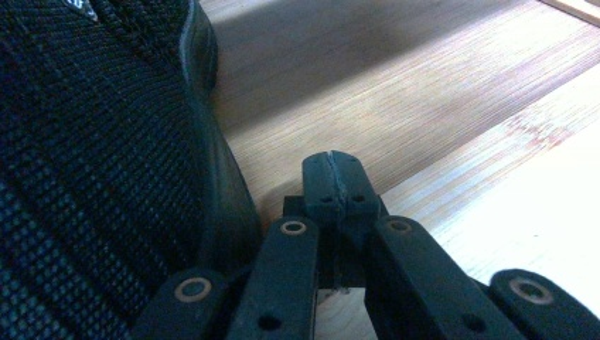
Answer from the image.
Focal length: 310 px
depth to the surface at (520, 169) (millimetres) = 117
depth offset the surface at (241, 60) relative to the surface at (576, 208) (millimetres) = 58
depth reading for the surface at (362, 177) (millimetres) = 85
